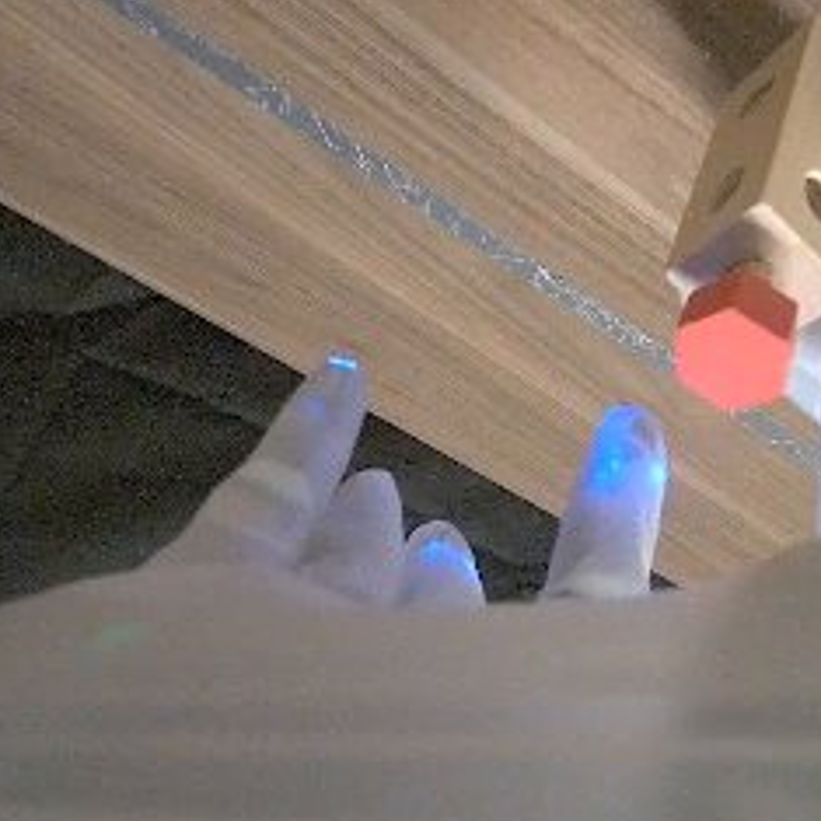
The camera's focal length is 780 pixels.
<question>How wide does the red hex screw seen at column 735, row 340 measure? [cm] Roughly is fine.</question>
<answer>It measures about 2 centimetres.</answer>
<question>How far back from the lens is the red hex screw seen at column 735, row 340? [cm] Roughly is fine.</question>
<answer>It's roughly 15 centimetres from the lens.</answer>
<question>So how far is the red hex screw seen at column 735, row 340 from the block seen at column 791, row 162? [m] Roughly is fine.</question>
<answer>approx 0.03 metres</answer>
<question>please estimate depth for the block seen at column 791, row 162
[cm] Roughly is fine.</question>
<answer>It's about 15 centimetres away.</answer>
